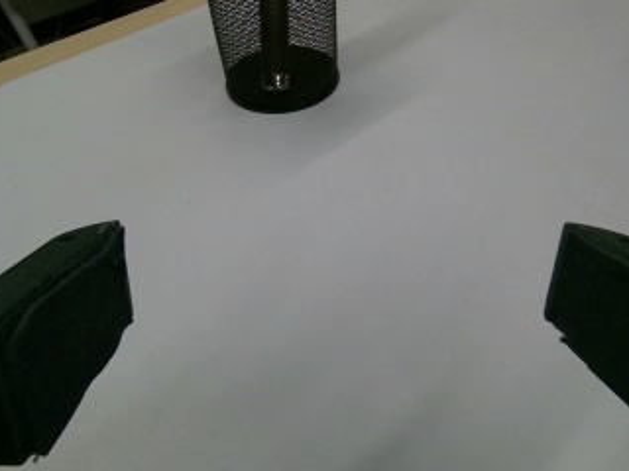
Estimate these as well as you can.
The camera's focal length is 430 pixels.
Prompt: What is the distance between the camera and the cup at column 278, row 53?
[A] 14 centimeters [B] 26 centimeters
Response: [B] 26 centimeters

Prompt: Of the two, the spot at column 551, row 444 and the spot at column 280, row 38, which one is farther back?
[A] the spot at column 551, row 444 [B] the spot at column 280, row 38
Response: [B] the spot at column 280, row 38

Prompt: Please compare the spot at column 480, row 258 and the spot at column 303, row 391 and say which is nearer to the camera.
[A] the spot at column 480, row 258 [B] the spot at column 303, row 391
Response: [B] the spot at column 303, row 391

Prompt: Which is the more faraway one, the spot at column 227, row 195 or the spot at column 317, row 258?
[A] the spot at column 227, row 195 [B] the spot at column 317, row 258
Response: [A] the spot at column 227, row 195

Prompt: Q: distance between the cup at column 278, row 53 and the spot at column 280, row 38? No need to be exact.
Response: 1 centimeter

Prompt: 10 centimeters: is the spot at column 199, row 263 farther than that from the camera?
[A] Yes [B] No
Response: [A] Yes

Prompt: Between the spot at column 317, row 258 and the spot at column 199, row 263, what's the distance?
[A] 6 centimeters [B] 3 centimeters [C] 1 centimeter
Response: [A] 6 centimeters

